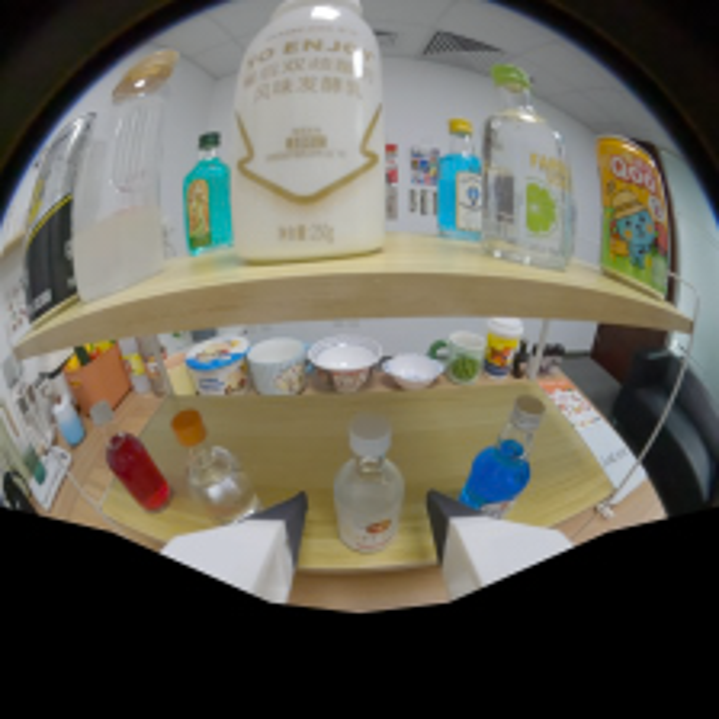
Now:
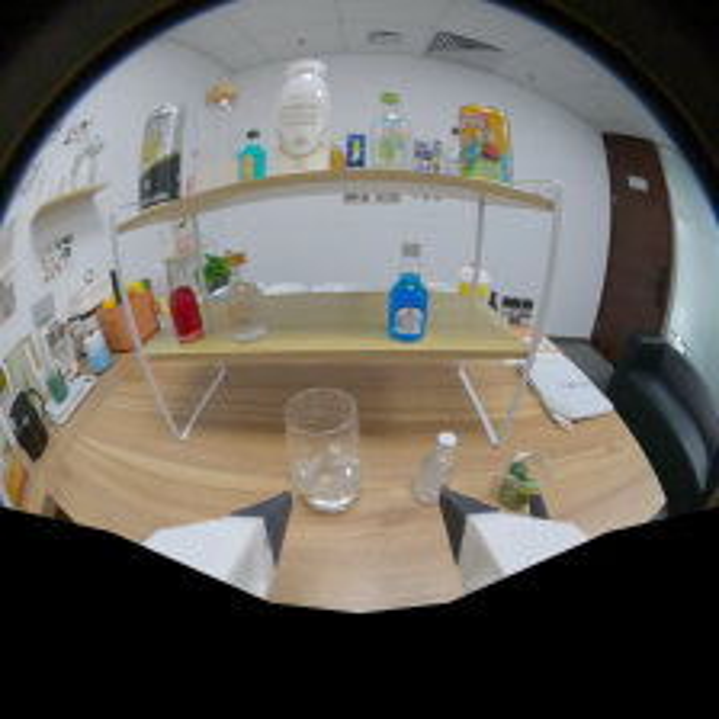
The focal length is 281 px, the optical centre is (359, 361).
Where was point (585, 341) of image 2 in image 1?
[587, 354]
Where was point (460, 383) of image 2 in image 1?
hidden
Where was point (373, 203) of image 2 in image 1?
hidden
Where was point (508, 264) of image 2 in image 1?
hidden
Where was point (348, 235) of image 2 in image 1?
hidden
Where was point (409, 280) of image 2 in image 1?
[514, 461]
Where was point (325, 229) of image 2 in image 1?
hidden
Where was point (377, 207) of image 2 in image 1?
hidden
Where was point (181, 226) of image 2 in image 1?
hidden
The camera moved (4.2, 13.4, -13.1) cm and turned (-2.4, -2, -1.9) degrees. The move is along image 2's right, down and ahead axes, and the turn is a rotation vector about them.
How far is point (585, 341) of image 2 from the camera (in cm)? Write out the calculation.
In image 1: (587, 354)
Lens distortion: too large to triangulate
Estimated depth ≈ 228.9 cm
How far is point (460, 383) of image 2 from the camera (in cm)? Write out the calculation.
In image 1: hidden, so can't triangulate
Estimated depth ≈ 49.5 cm
